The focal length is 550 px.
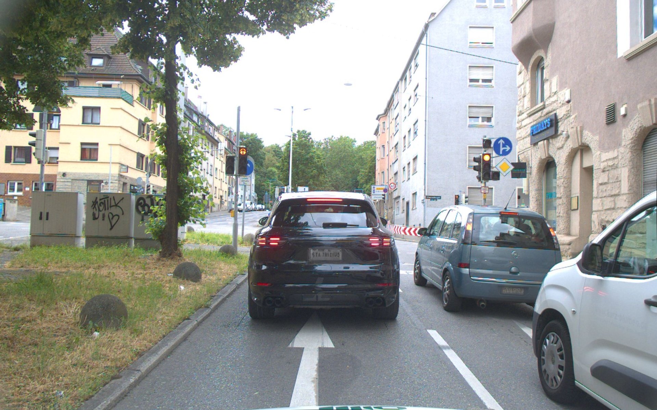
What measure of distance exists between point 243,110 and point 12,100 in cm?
785

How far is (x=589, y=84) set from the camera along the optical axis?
14.6m

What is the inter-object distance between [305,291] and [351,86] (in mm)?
24539

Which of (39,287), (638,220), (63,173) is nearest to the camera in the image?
(638,220)

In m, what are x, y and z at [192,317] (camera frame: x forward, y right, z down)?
(6.84, -1.75, 1.37)

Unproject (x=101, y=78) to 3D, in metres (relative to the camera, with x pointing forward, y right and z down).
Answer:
(50.85, -21.43, -10.85)

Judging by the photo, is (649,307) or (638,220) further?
(638,220)

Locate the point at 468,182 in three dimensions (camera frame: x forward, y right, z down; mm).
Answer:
(37932, 9267, -1227)

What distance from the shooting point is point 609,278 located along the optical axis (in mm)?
3979

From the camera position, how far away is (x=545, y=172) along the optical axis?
18024 mm

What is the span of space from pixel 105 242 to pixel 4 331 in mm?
9173

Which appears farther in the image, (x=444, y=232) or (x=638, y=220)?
(x=444, y=232)

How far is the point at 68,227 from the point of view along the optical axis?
45.6 ft

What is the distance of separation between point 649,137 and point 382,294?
351 inches

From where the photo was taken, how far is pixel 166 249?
37.7 feet

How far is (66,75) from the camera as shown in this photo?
1178 cm

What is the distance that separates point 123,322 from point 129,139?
156 ft

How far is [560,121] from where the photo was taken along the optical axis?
16.4 metres

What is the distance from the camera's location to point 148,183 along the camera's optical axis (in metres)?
48.1

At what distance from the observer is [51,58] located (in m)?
11.2

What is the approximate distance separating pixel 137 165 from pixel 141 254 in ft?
142

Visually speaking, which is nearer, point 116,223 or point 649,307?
point 649,307

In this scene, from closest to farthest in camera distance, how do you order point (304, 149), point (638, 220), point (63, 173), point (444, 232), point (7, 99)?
point (638, 220) < point (444, 232) < point (7, 99) < point (63, 173) < point (304, 149)
